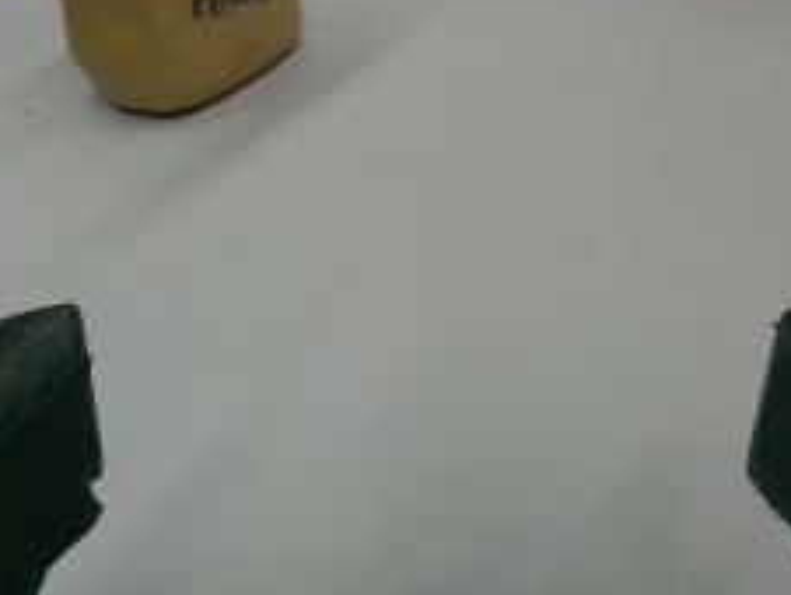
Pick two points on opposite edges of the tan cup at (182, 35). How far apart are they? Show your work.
Physical size ~ 7.9 cm
Edges: (68, 35), (299, 35)
Size in pixels = 299 - 68 = 231 px
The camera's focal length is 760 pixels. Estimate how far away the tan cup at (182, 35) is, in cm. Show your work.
Distance = focal length * physical size / size in pixels = 760 * 7.9 / 231 = 26.0 cm
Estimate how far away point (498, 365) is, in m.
0.17
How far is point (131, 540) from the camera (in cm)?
14.7
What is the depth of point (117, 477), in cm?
15.8
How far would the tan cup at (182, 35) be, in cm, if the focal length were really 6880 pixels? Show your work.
Distance = focal length * physical size / size in pixels = 6880 * 7.9 / 231 = 235.3 cm
